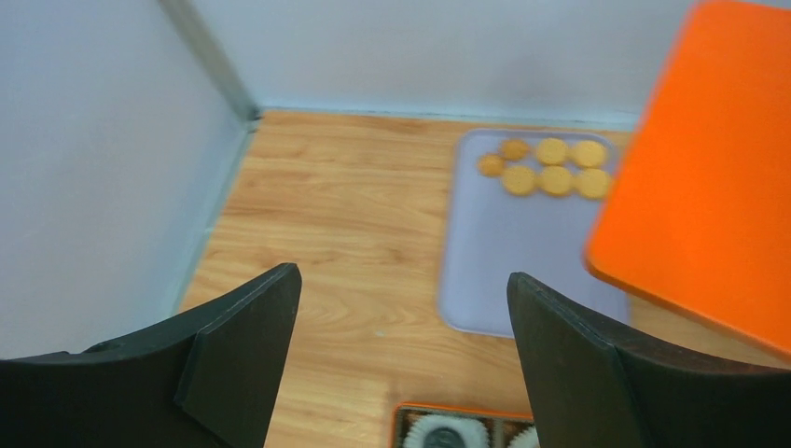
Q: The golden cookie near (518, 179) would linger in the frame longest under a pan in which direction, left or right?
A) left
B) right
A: B
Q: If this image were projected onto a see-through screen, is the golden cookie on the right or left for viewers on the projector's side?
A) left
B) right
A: B
